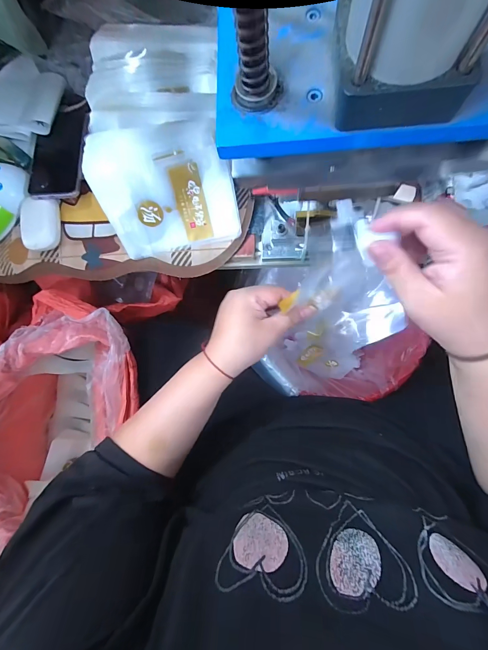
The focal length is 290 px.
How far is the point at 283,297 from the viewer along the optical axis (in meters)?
0.334

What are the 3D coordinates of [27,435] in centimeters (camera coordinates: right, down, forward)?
(-44.6, 22.8, 59.9)

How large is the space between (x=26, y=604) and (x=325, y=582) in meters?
0.217

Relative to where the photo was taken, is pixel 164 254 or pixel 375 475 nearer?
pixel 375 475

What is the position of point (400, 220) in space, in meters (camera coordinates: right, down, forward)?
(0.116, -0.078, 0.216)

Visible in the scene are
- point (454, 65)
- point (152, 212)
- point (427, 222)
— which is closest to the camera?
point (454, 65)

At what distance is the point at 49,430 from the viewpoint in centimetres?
67.2

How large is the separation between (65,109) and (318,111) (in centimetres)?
49.1

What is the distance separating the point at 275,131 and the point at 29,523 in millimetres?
408

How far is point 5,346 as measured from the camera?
48.4cm

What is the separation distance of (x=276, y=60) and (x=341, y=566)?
1.242ft

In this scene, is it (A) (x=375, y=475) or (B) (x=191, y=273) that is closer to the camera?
(A) (x=375, y=475)

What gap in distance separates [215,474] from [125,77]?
52.4 centimetres

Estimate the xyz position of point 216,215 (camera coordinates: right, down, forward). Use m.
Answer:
(-0.040, -0.161, 0.428)

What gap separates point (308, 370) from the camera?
0.721m

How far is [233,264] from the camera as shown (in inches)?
17.68

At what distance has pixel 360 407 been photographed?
1.438 feet

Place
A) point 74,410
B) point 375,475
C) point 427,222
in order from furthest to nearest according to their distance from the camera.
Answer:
1. point 74,410
2. point 375,475
3. point 427,222

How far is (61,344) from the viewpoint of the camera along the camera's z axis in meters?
0.486

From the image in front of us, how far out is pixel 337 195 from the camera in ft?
1.127

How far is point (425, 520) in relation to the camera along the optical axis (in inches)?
9.85

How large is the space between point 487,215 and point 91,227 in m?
0.581

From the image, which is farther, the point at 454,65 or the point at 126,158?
the point at 126,158
